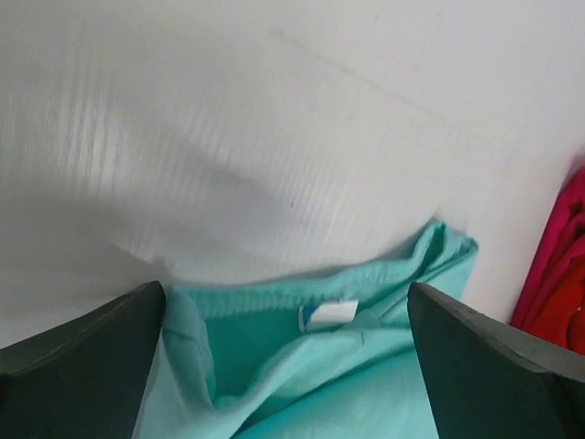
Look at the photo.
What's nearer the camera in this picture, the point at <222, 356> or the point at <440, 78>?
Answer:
the point at <222, 356>
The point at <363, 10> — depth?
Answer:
6.6 in
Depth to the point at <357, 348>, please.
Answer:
8.0 in
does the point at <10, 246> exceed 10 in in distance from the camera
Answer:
no
